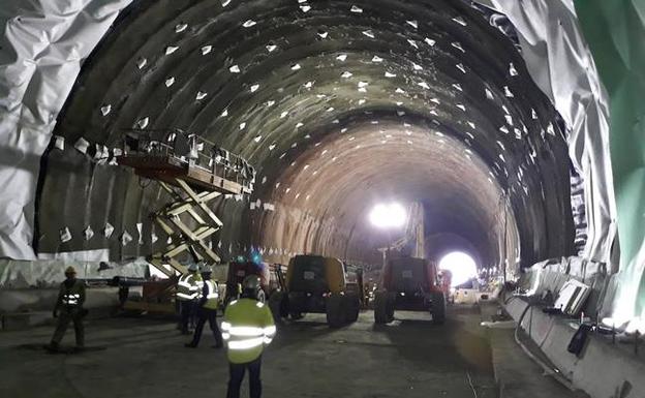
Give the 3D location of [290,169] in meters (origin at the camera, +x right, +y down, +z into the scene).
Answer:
(-1.34, -1.28, 26.73)

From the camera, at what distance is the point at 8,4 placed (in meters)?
11.2

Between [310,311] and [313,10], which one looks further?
[310,311]

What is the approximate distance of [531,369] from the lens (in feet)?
28.5

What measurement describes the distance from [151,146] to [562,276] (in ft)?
35.3

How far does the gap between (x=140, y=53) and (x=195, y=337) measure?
6.53 m

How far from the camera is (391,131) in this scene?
88.9 feet

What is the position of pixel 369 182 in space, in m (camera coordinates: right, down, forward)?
(2.78, -0.98, 37.09)

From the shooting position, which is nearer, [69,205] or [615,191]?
[615,191]

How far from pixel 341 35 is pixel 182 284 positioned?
24.7ft

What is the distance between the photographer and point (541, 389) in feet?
24.0

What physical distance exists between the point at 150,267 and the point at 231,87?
5.83 meters

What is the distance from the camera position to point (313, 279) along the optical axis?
18375mm

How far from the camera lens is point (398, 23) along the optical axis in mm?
14539

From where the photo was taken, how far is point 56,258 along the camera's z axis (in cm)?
1477

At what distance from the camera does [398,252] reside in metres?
31.4

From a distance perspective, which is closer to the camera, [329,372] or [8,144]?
[329,372]

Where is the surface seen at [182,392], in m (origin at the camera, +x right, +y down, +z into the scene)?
(-1.88, 2.59, 8.41)

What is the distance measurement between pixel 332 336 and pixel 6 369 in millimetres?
7650

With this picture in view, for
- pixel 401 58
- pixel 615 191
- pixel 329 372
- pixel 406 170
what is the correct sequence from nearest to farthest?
pixel 615 191, pixel 329 372, pixel 401 58, pixel 406 170

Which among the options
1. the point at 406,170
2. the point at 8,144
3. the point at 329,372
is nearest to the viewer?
the point at 329,372

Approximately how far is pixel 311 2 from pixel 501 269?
21.1 metres

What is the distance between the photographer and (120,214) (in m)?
17.3
